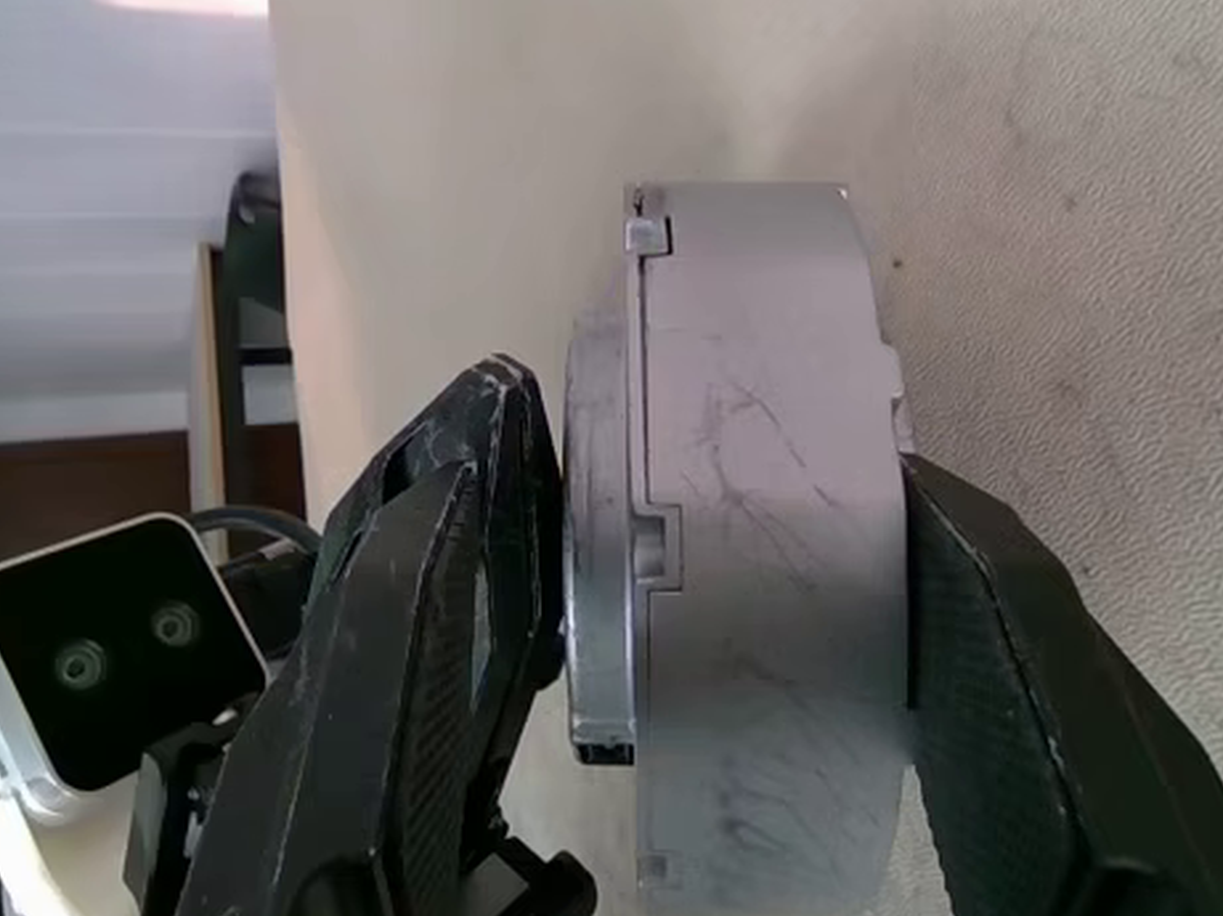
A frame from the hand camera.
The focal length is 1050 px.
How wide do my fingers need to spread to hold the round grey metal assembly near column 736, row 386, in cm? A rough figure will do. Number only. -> 3
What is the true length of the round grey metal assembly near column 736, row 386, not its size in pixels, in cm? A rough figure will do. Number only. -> 7
